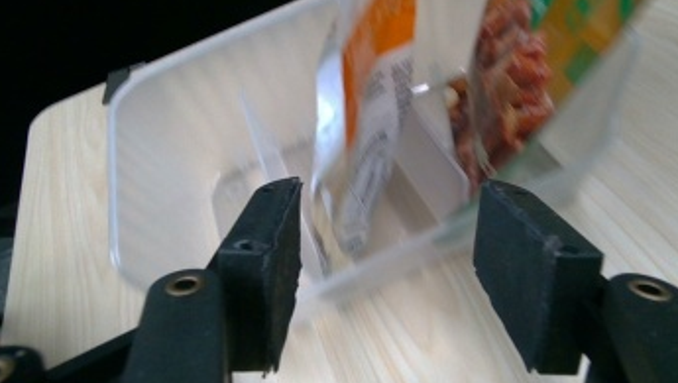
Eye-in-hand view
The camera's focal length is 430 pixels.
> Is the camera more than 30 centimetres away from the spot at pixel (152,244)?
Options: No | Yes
No
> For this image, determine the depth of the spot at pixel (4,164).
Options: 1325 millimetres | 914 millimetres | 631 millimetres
914 millimetres
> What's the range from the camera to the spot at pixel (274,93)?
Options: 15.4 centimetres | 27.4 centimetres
27.4 centimetres
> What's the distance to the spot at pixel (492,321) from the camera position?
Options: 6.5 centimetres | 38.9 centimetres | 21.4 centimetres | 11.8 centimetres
21.4 centimetres
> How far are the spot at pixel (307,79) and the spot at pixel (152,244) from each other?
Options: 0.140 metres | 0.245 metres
0.140 metres
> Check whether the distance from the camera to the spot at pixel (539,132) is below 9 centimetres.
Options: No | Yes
No
